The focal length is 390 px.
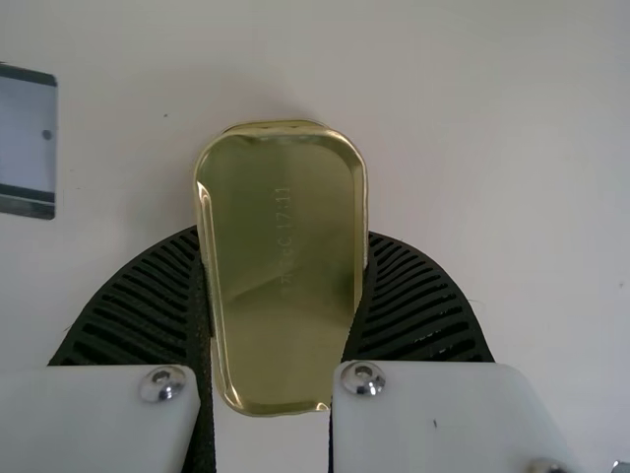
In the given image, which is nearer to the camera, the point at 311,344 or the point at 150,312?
the point at 150,312

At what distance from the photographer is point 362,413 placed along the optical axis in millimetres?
61

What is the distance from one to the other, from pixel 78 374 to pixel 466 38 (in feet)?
0.587

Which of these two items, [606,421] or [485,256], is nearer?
[485,256]

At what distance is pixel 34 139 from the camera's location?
16.4cm

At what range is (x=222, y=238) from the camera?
0.351 ft

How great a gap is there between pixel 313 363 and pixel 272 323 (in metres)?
0.019

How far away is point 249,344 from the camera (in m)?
0.116

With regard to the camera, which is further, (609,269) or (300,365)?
(609,269)

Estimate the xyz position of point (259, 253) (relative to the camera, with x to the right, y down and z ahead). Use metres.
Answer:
(-0.016, 0.007, 0.109)

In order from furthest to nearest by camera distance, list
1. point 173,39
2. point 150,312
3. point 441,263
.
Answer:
point 441,263 > point 173,39 > point 150,312

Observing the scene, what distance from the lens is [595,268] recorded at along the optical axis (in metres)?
0.194

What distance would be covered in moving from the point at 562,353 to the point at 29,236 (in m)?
0.275

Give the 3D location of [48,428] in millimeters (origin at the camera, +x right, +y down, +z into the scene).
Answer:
(-41, 30, 59)

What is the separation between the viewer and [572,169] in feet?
0.591

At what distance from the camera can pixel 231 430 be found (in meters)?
0.205

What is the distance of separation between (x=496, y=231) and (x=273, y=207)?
128 mm

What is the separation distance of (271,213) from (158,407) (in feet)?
0.188

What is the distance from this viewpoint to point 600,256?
19.2cm

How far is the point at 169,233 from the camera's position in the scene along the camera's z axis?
17.8 centimetres

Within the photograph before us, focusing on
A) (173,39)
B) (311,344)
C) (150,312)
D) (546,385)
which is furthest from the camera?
(546,385)

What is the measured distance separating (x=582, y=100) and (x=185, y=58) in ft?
0.577

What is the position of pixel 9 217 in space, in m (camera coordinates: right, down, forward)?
(-0.138, -0.006, 0.172)
